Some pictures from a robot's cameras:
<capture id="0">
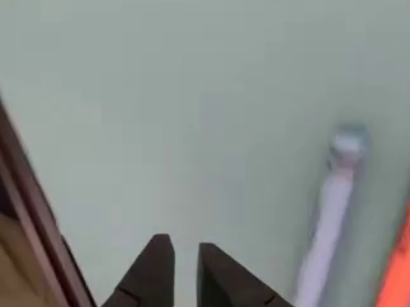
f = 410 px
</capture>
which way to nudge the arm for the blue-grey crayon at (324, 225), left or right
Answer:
Right.
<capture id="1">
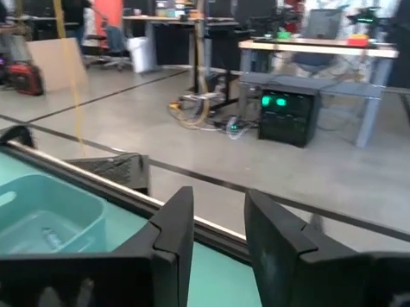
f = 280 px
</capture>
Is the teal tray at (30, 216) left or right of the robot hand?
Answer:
Left.
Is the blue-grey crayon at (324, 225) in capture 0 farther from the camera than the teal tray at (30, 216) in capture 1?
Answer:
No.
